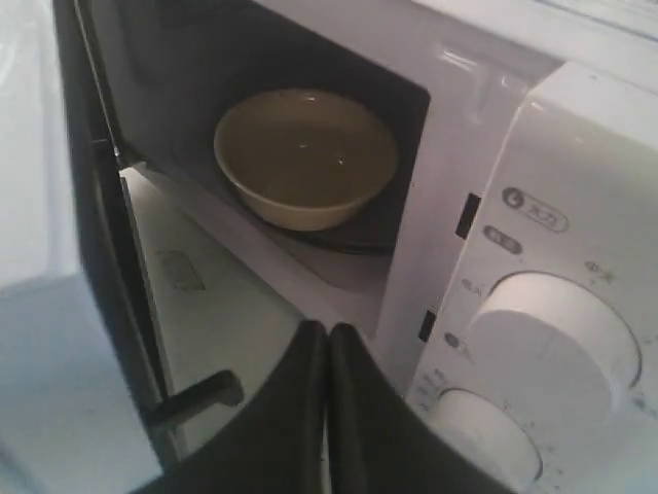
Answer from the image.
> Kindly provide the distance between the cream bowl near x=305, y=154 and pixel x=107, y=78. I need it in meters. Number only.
0.161
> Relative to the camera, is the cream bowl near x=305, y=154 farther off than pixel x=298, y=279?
Yes
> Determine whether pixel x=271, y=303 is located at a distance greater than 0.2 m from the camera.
Yes
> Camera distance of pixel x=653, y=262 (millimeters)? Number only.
120
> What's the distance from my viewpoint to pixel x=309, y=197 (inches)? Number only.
15.4
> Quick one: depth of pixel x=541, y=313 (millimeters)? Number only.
139
